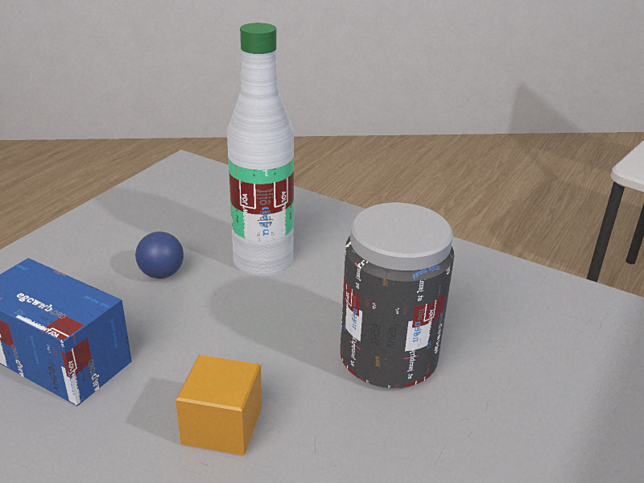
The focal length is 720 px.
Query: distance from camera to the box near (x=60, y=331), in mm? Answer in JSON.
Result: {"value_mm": 520}
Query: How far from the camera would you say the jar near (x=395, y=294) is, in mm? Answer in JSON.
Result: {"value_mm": 514}
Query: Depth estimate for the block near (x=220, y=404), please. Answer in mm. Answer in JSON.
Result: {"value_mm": 488}
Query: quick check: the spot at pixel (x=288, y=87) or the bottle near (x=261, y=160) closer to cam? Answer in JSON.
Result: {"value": "bottle near (x=261, y=160)"}
